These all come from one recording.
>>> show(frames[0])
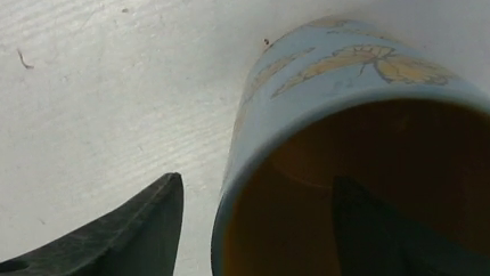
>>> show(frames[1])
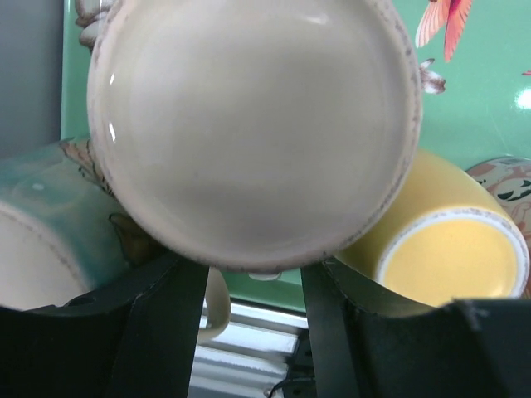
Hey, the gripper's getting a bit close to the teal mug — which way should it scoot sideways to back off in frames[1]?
right
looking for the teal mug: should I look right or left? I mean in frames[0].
right
